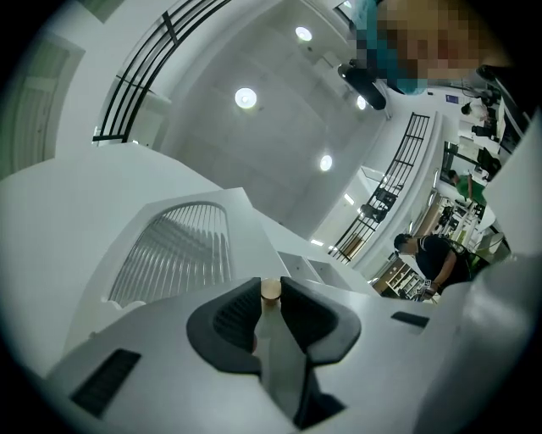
<question>depth from camera for the spot at <314, 208></question>
<answer>544 centimetres</answer>
<question>How far from the camera would you say the spot at <260, 115> is?</question>
<answer>317 centimetres</answer>
<question>Find the depth of the spot at <353, 262>.</question>
<answer>374 centimetres</answer>
<question>The spot at <362, 158> is how far from the camera?</question>
<answer>453 centimetres</answer>
<question>Can you tell how far the spot at <329, 219> is from the camera?</question>
<answer>582 centimetres</answer>
